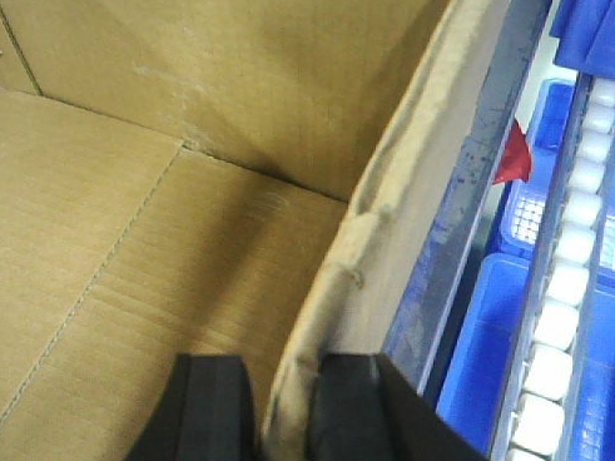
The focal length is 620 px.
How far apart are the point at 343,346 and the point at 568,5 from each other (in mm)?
498

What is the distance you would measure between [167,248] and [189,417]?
260 millimetres

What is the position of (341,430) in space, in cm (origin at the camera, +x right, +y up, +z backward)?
(0.5, -2.8, -8.8)

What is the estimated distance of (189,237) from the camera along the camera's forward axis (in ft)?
1.13

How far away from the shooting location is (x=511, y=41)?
475 millimetres

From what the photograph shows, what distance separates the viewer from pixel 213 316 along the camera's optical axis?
316 millimetres

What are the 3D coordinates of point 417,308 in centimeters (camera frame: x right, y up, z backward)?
(6.3, -4.5, -36.1)

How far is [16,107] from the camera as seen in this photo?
404 millimetres

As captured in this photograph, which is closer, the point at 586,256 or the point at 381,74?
the point at 381,74

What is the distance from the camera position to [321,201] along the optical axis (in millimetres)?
365

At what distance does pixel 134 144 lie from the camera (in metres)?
0.38

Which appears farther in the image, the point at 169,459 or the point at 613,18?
the point at 613,18

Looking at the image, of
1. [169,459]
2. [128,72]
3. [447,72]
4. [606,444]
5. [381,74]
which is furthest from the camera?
[606,444]

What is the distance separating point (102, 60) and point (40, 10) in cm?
4.1

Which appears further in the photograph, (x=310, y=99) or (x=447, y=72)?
(x=310, y=99)

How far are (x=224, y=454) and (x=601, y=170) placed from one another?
501 millimetres

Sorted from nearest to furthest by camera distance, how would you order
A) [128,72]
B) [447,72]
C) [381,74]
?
1. [447,72]
2. [381,74]
3. [128,72]

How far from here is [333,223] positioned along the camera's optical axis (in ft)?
1.20

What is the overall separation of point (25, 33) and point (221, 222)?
0.16 metres

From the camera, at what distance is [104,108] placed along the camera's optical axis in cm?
39.0

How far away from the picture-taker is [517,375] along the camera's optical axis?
398mm

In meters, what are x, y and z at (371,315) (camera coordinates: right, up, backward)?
(0.014, -0.019, -0.138)

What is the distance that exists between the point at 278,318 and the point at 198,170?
10.8 centimetres
